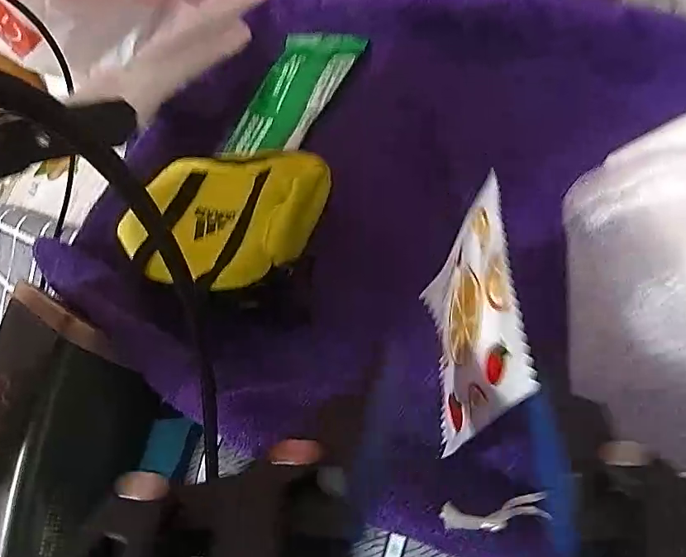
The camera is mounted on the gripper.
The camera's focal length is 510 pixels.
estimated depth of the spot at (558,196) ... 175 millimetres.
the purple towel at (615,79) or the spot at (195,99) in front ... The purple towel at (615,79).
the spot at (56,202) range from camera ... 359 millimetres.
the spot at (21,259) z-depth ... 323 millimetres.
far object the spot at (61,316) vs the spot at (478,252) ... The spot at (61,316).
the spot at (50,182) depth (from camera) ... 381 millimetres.
